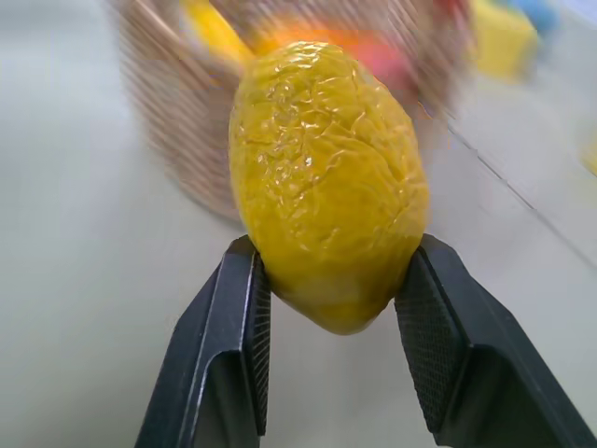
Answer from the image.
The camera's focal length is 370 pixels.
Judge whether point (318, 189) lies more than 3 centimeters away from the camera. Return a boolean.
true
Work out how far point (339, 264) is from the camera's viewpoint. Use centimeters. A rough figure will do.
7
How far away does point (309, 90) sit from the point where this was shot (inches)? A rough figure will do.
3
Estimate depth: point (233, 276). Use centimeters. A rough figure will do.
7
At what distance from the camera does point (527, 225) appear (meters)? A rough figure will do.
0.26
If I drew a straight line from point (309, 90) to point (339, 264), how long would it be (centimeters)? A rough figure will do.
4
